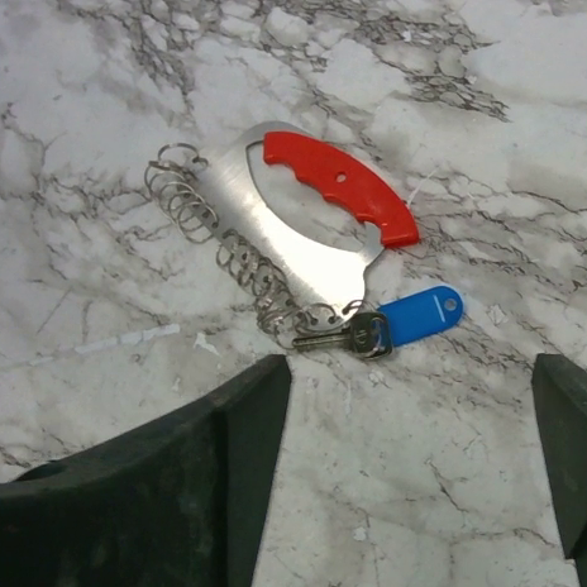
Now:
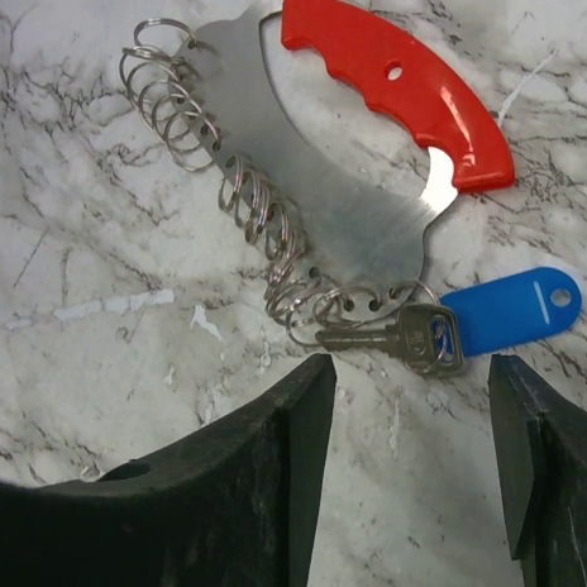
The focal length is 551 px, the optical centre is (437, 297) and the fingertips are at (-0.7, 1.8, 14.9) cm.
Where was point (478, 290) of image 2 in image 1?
[400, 303]
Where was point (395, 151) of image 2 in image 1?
[342, 225]
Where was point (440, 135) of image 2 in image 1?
[372, 214]
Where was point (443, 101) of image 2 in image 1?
[372, 194]
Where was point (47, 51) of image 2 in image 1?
[74, 163]
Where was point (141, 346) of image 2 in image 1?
[151, 366]
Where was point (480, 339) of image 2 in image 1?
[402, 334]
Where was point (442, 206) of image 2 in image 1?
[373, 256]
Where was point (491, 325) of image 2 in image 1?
[409, 324]
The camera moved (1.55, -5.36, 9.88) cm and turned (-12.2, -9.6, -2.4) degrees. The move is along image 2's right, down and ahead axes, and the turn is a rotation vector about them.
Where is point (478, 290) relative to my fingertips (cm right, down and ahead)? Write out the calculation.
In image 1: (400, 303)
Lens distortion: small
With the camera's turn undone = (400, 303) rotated by (12.2, 9.6, 2.4) degrees = (495, 184)
Shift in y = 184 - 290 = -106 px
Pixels from centre = 184 - 297 = -113 px
Depth = (focal length · move down - pixels from centre · move ahead) / shift = (551 · (-5.36) - (-113) · 9.88) / (-106) = (-2953.36 - (-1116.44)) / (-106) = -1836.92 / (-106) = 17.3 cm
Right of the camera = (x - centre x) · depth / focal length = (478 - 437) · 17.3 / 551 = 1.3 cm
Down from the camera = (y - centre y) · depth / focal length = (290 - 297) · 17.3 / 551 = -0.2 cm
Offset = (right, down, depth) - fingertips = (1.3, -0.2, 17.3) - (-0.7, 1.8, 14.9) = (2.0, -2.0, 2.4) cm
Would the fingertips close on that exact spot? no
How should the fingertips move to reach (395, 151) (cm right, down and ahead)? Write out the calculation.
In image 1: (342, 225)
Lens distortion: small
With the camera's turn undone = (342, 225) rotated by (12.2, 9.6, 2.4) degrees = (439, 100)
Shift in y = 100 - 151 = -51 px
Pixels from centre = 100 - 297 = -197 px
Depth = (focal length · move down - pixels from centre · move ahead) / shift = (551 · (-5.36) - (-197) · 9.88) / (-51) = (-2953.36 - (-1946.36)) / (-51) = -1007 / (-51) = 19.7 cm
Right of the camera = (x - centre x) · depth / focal length = (395 - 437) · 19.7 / 551 = -1.5 cm
Down from the camera = (y - centre y) · depth / focal length = (151 - 297) · 19.7 / 551 = -5.2 cm
Offset = (right, down, depth) - fingertips = (-1.5, -5.2, 19.7) - (-0.7, 1.8, 14.9) = (-0.8, -7.0, 4.8) cm
Would the fingertips close on that exact spot? no
